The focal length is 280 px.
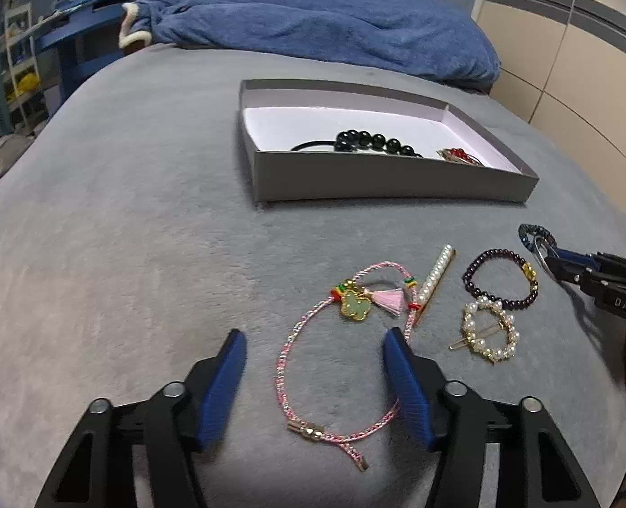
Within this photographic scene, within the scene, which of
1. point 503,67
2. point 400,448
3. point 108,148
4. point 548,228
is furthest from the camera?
point 503,67

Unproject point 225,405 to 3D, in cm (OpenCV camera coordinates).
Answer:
(-2.9, 5.0, 7.9)

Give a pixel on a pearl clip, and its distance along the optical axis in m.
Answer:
(437, 276), 0.145 m

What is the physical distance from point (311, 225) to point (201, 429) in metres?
0.125

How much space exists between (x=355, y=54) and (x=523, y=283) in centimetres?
91.1

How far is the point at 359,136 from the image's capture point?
0.231 meters

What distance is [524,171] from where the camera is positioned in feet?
0.787

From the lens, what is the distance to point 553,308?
144 millimetres

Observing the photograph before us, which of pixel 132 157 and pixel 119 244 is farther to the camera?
pixel 132 157

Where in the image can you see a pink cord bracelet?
(317, 375)

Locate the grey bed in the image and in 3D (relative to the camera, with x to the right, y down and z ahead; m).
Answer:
[114,240], at (-0.119, -0.010, 0.135)

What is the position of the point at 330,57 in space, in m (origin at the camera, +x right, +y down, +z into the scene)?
(0.055, -0.646, 0.746)

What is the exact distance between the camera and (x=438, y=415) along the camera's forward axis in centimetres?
5.8

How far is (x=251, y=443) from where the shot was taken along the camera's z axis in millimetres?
82

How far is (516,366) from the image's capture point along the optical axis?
0.113m

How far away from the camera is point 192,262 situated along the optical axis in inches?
5.26

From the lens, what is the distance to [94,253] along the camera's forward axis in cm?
12.6

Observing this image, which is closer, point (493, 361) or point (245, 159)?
point (493, 361)

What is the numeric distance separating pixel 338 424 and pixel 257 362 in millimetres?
41

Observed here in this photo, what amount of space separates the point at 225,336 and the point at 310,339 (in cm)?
3.7
